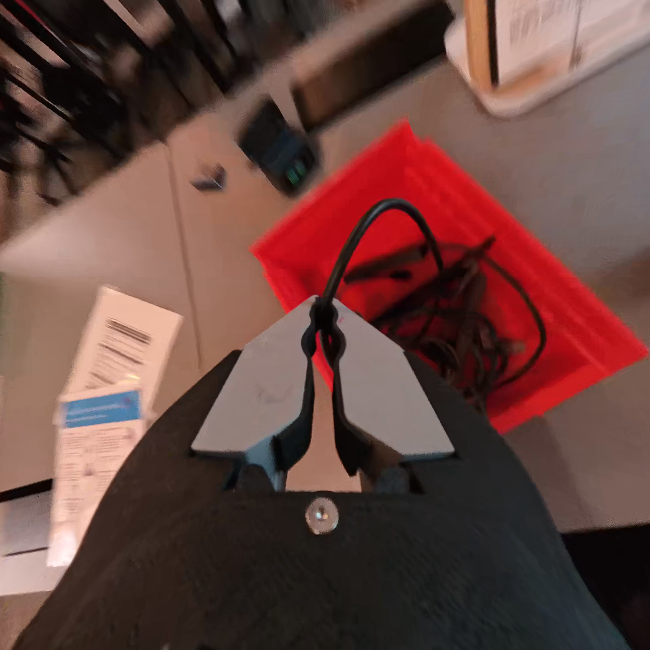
nearer the camera? the red bin @ (548, 281) or point (395, 62)
A) point (395, 62)
B) the red bin @ (548, 281)
-> B)
How far does point (367, 79) lie from the point of view of this shot?
A) 20 centimeters
B) 10 centimeters
C) 88 centimeters
D) 42 centimeters
-> D)
So which is further, point (610, 0) or point (193, 38)?
A) point (610, 0)
B) point (193, 38)
-> B)
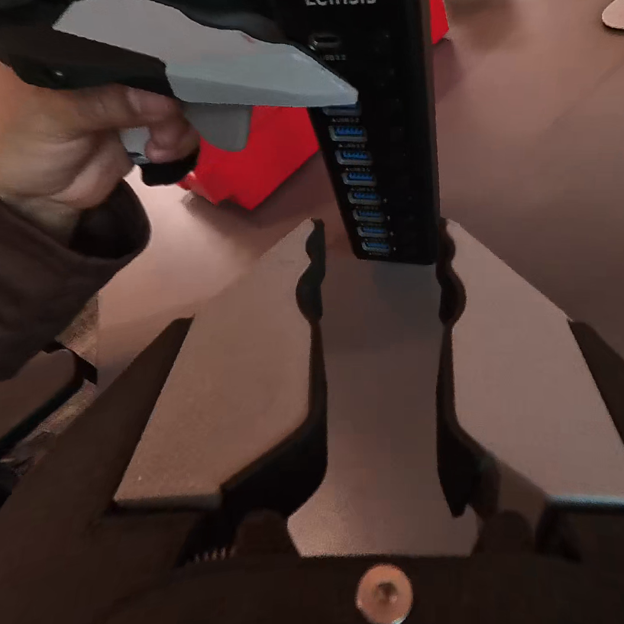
nearer the camera? the hub @ (389, 167) or point (272, 323)
A) point (272, 323)
B) the hub @ (389, 167)
-> A)
How far does point (170, 164) lie from the point of view of this shot?
A) 27 centimeters
B) 44 centimeters
C) 74 centimeters
-> A)
So which is further, point (45, 103) or point (26, 448)?
A) point (26, 448)
B) point (45, 103)
-> A)
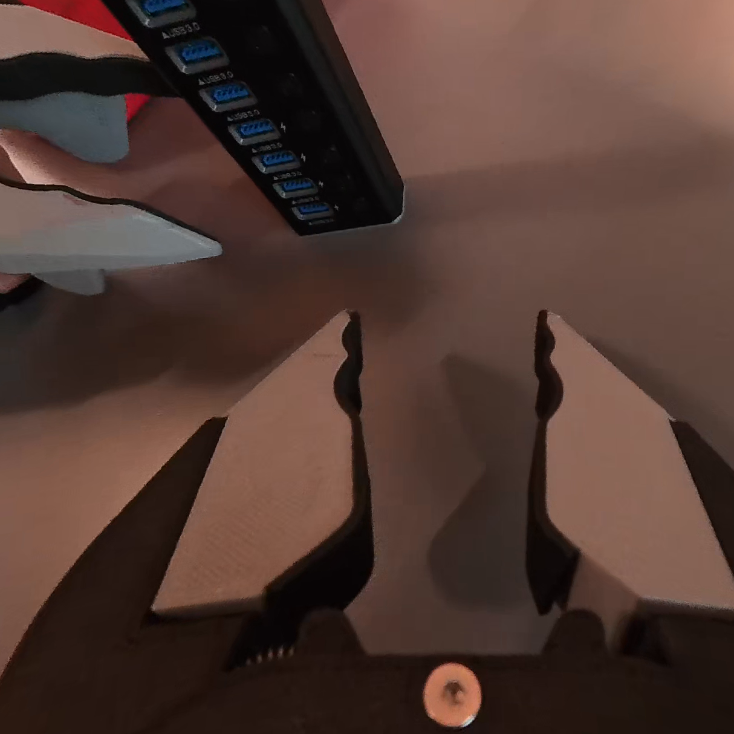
nearer the camera? point (671, 41) or the grey table @ (687, 219)
A) point (671, 41)
B) the grey table @ (687, 219)
-> B)
How far does the black hub @ (222, 31) lie from the point of view of this shot?
A) 5 centimeters
B) 14 centimeters
C) 3 centimeters
D) 8 centimeters
-> B)
So which is further, point (592, 89) or point (495, 360)?
A) point (592, 89)
B) point (495, 360)
-> A)
